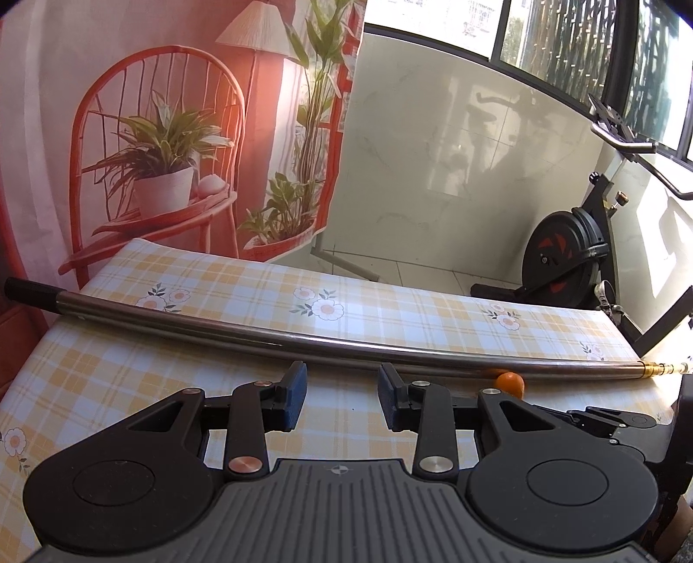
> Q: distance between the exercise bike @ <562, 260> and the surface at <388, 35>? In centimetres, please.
Looks like 111.7 cm.
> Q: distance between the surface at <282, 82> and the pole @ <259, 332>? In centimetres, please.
Looks like 66.7 cm.
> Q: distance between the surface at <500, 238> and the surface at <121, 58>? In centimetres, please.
Looks like 158.3 cm.
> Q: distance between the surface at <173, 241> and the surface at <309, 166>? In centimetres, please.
Looks like 51.2 cm.
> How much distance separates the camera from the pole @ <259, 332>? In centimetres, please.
Depth: 29.4 cm.
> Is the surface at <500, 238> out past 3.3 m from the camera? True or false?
False.
